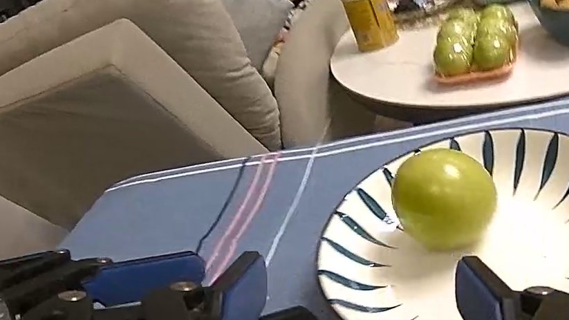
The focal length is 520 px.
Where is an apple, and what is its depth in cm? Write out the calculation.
Location: (445, 209)
Endpoints: (395, 173), (488, 225)
Apparent size = √((488 − 395)² + (225 − 173)²) = 107 px
Physical size ≈ 6.1 cm
Depth = focal length × physical size / apparent size = 520 × 6.1 / 107 = 29.6 cm
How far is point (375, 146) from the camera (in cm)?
44.1
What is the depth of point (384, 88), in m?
0.830
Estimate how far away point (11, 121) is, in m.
0.608
